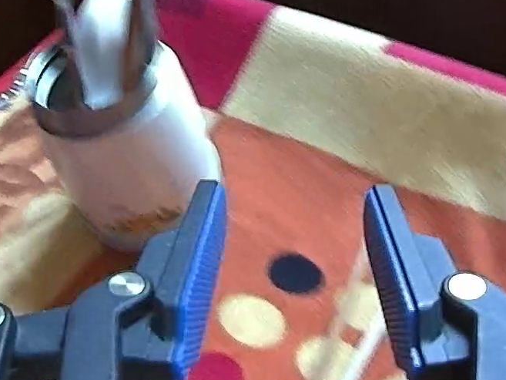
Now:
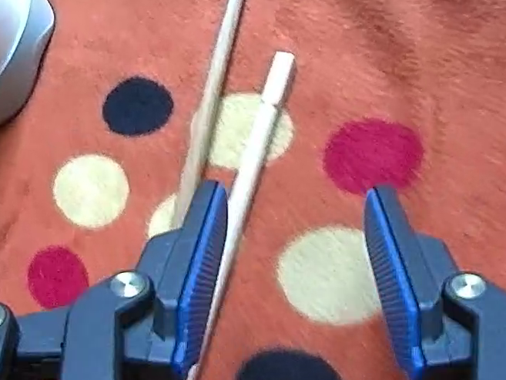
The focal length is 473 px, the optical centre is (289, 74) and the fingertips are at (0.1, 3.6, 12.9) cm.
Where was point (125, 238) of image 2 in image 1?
[279, 361]
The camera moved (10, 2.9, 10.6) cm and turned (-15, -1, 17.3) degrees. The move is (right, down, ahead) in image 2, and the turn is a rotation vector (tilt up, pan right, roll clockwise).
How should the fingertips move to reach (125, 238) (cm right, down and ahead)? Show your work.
Match in image 1: (279, 361)
Lens distortion: too large to triangulate
Estimated depth ≈ 16.4 cm
Right of the camera ≈ -6.2 cm
Down from the camera ≈ 6.2 cm
Offset = (right, down, depth) - fingertips = (-6.2, 6.2, 16.4) - (0.1, 3.6, 12.9) = (-6.3, 2.6, 3.5) cm
If I closed now, would that point be between the fingertips? no
